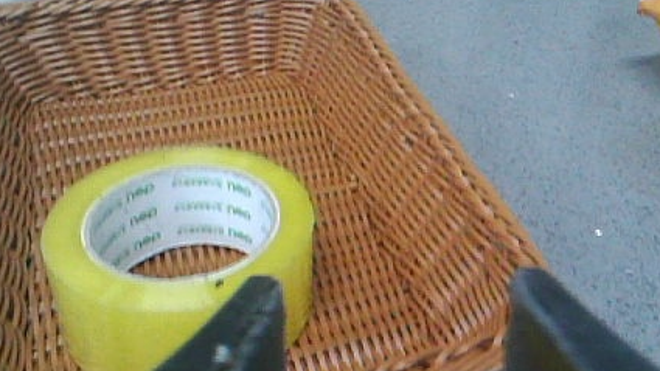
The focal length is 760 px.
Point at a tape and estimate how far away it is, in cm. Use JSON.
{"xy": [152, 202], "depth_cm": 35.3}
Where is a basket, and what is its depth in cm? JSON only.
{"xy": [53, 89], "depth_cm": 47.2}
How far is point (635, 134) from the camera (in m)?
0.523
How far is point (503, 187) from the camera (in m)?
0.461
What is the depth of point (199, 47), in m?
0.501
